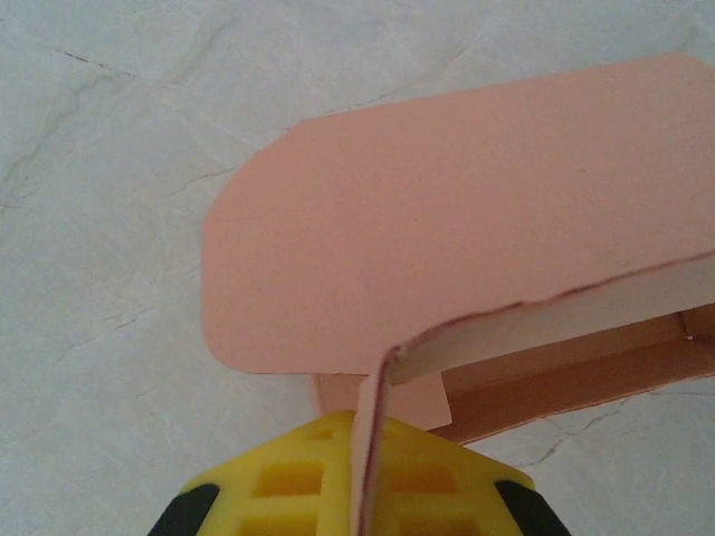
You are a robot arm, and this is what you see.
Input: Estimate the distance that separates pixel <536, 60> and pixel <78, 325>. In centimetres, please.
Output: Approximately 22.6 centimetres.
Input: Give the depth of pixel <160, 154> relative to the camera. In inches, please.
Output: Approximately 7.1 inches.
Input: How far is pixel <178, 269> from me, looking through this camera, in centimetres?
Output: Approximately 17.5 centimetres.
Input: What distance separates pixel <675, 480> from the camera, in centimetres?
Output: Approximately 17.6 centimetres.
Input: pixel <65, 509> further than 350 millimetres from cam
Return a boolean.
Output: False
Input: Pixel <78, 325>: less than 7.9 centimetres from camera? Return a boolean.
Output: False
